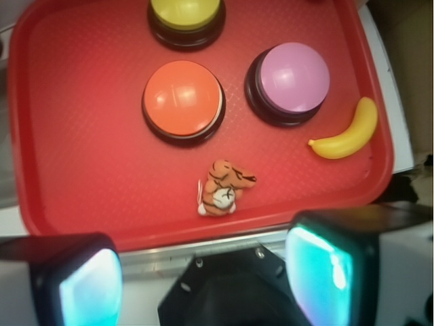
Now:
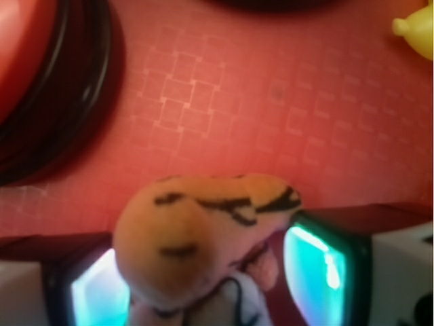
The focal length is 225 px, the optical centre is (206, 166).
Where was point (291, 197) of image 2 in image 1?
[253, 179]
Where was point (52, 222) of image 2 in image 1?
[183, 161]
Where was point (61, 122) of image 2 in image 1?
[204, 137]
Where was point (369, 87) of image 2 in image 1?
[292, 157]
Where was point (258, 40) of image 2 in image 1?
[263, 131]
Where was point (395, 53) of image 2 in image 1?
[307, 149]
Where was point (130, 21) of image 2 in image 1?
[228, 109]
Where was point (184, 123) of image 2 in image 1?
[233, 147]
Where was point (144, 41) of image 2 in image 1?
[230, 117]
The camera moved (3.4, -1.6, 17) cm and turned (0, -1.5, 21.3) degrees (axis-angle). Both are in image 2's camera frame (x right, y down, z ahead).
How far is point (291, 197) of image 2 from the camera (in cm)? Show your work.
Match in image 1: (253, 179)
Lens distortion: small
Corrected for the turn = (253, 179) rotated by (0, 1.5, -21.3) degrees = (261, 160)
Disparity in y = 160 - 197 = -37 px
Pixels from centre = 160 - 166 = -6 px
Depth = (focal length × move down - pixels from centre × move ahead) / disparity = (225 × (-1.6) - (-6) × 17) / (-37) = (-360 - (-102)) / (-37) = -258 / (-37) = 7.0 cm
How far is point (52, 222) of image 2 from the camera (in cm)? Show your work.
Match in image 1: (183, 161)
Lens distortion: too large to triangulate
Estimated depth ≈ 7.4 cm
